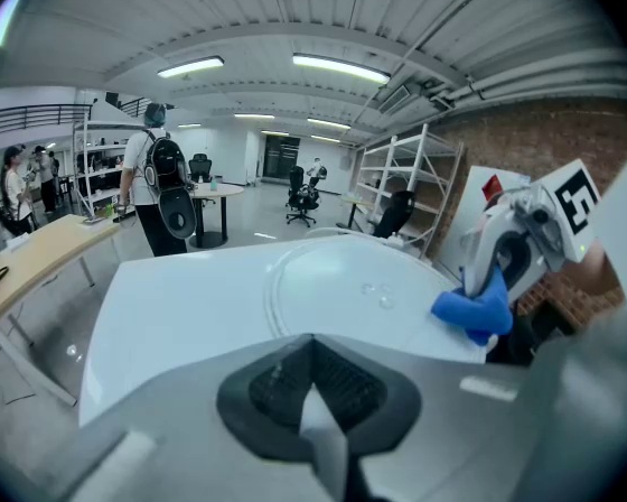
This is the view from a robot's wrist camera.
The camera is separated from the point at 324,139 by 448 cm.
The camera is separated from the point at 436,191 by 205 cm.
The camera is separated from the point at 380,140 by 408 cm.
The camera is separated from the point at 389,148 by 267 cm.
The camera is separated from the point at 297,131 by 439 cm.
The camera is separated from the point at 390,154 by 243 cm.
